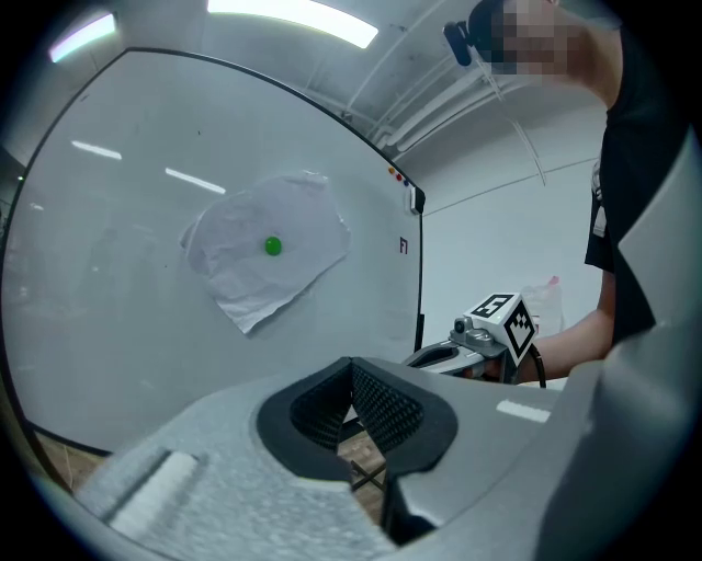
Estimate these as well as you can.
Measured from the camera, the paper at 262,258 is 27.7cm away.
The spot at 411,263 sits 63.5cm from the camera.
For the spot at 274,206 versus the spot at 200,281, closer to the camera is the spot at 200,281.
